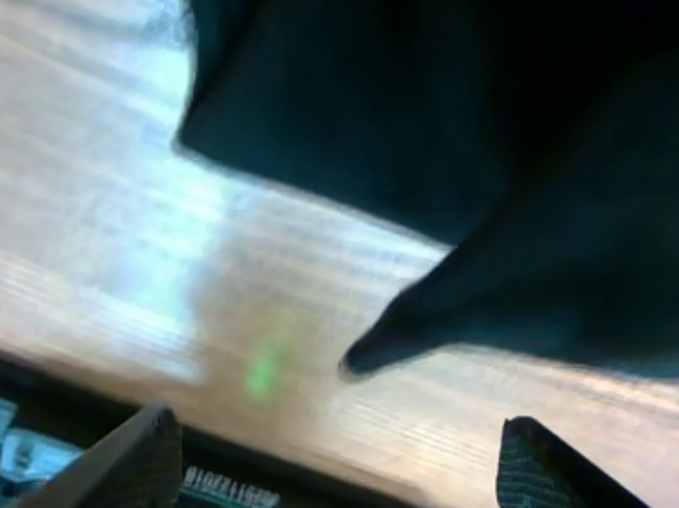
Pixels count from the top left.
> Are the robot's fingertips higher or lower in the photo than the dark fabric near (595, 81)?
lower
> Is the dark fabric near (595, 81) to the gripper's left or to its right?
right
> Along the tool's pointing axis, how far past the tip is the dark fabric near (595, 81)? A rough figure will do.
about 5 cm
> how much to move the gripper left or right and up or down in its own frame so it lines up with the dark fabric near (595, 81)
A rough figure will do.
right 5 cm and up 5 cm
